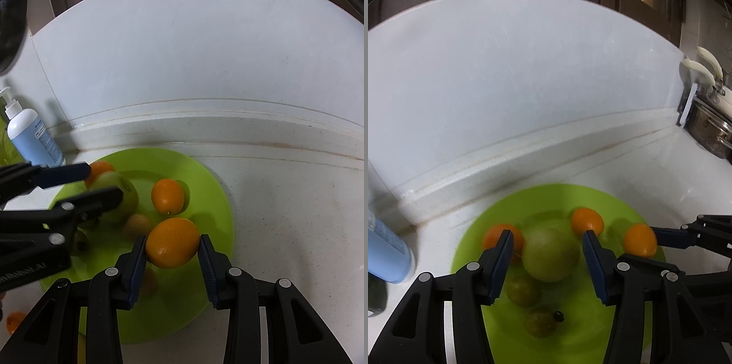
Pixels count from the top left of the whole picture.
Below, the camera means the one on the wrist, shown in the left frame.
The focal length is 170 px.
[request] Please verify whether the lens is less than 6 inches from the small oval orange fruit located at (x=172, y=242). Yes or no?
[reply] Yes
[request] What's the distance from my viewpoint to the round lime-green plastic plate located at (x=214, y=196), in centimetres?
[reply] 16.2 centimetres
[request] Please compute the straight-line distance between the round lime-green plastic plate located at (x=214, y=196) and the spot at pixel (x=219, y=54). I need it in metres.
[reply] 0.165 metres
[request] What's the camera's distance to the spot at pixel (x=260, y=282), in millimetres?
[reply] 68 millimetres
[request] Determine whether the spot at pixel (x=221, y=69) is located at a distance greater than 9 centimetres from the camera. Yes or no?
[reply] Yes
